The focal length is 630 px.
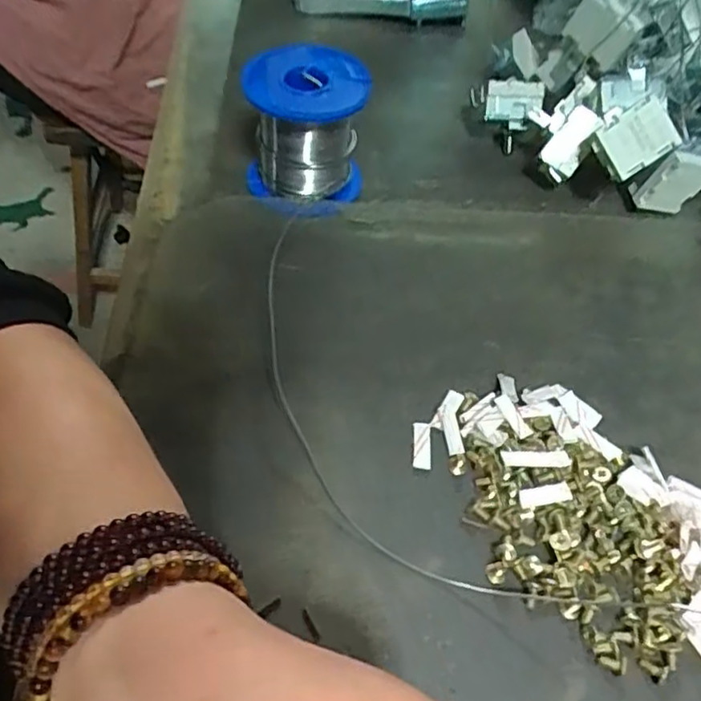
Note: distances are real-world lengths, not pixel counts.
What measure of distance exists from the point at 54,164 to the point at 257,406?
1.317 metres

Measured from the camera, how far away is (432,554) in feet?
0.794

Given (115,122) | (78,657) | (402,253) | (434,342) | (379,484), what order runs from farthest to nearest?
(115,122)
(402,253)
(434,342)
(379,484)
(78,657)

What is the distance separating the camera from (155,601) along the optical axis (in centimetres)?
14.5

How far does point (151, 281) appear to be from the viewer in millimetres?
315

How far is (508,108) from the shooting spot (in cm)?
38.7

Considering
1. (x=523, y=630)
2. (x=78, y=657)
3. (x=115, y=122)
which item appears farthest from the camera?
(x=115, y=122)

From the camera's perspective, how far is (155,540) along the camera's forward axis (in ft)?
0.522

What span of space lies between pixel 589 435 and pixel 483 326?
0.245 ft

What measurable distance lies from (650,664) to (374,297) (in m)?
0.191

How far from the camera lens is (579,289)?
337 millimetres

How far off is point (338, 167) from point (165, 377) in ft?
0.488

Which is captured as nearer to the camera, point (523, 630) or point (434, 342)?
point (523, 630)

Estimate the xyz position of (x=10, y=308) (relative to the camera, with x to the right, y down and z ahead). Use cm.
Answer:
(-12.5, -1.5, 23.3)

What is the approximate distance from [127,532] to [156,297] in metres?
0.170

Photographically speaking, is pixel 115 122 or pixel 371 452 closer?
pixel 371 452

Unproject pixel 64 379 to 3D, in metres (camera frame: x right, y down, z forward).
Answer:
(-0.096, 0.010, 0.212)

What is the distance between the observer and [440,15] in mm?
501

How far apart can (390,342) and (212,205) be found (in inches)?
5.15

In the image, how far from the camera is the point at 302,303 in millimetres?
316

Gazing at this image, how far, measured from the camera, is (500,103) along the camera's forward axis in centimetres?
38.3

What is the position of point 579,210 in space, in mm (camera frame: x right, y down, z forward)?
(137, -84, 380)

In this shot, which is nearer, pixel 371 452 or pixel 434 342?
pixel 371 452
